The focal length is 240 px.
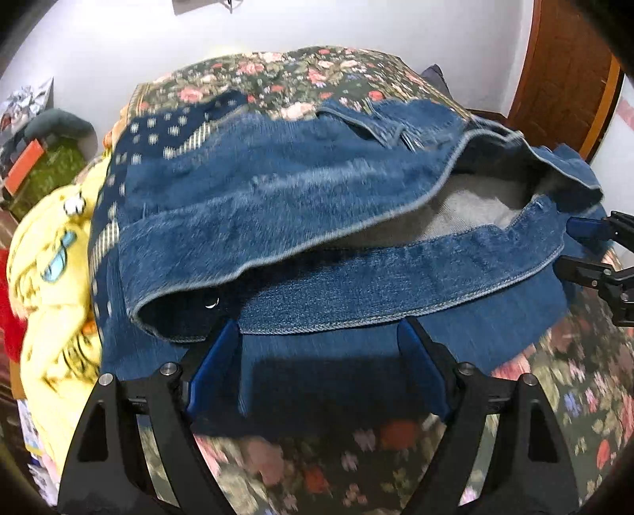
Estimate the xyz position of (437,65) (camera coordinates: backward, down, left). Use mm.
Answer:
(-1044, -1206, -765)

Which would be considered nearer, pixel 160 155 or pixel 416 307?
pixel 416 307

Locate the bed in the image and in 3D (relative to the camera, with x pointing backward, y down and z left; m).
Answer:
(357, 67), at (-0.359, -0.358, -0.076)

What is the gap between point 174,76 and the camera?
33.6cm

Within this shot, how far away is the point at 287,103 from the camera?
361 millimetres

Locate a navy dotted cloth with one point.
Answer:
[167,131]

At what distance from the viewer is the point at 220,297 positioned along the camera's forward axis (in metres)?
0.115

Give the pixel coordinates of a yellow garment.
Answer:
(52,277)

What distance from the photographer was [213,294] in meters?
0.115

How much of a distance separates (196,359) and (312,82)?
0.472 meters

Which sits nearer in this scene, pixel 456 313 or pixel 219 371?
pixel 219 371

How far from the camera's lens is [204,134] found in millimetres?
183

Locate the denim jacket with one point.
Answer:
(301, 190)

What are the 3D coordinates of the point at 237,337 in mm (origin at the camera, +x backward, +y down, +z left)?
(-105, 38, 37)

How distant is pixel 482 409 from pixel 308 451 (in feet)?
0.394

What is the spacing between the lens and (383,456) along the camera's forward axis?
9.8 centimetres

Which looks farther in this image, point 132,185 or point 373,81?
point 373,81

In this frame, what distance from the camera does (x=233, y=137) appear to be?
15.9 centimetres

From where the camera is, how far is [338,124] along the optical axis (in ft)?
0.659

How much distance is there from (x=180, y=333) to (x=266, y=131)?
0.148 metres

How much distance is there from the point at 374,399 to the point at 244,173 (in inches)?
5.87
